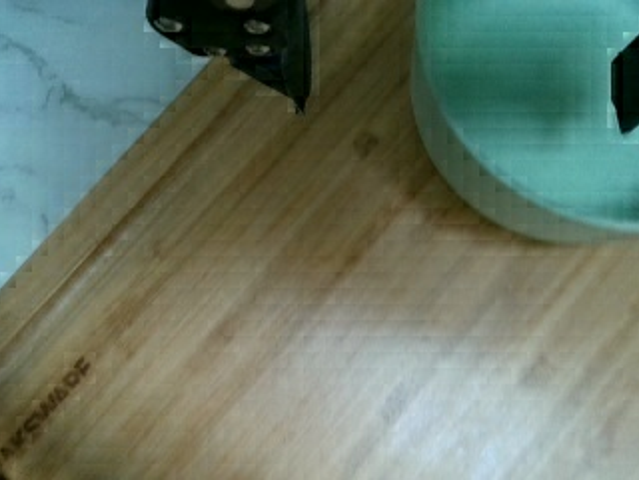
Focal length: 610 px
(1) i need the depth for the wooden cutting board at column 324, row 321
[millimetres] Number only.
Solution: 211
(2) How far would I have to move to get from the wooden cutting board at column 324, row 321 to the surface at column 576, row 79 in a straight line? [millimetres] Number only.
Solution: 124
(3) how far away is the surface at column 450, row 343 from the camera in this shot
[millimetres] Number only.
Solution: 208
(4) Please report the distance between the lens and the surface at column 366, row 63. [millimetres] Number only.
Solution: 226
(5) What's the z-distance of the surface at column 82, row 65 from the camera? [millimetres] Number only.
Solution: 249
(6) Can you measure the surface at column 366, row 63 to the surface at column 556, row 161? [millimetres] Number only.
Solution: 77
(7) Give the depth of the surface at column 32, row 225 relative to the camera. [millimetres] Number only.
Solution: 239
